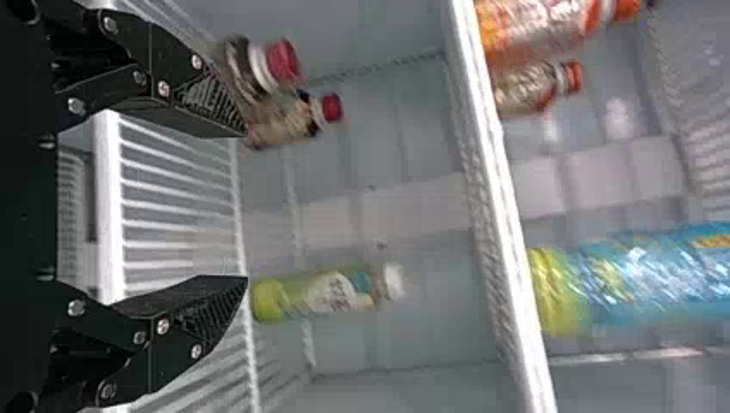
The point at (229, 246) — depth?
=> 42.9 cm
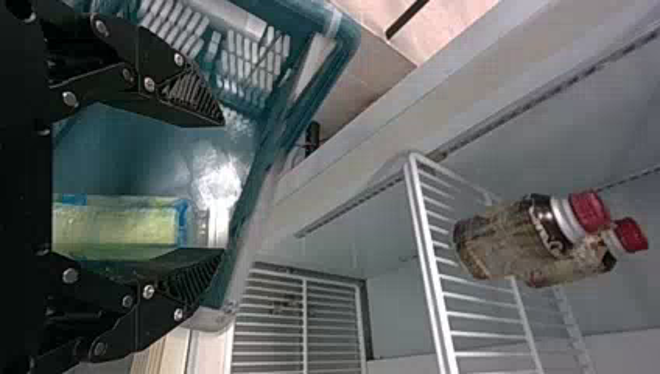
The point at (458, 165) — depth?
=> 42.3 cm
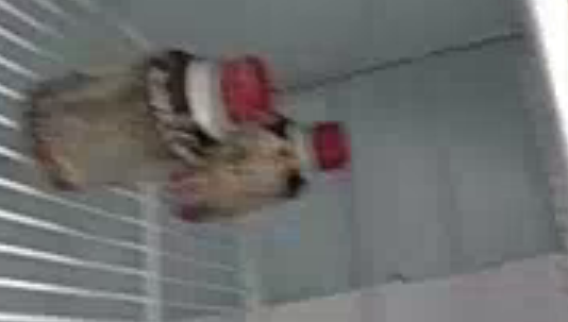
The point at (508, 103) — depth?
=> 59.7 cm
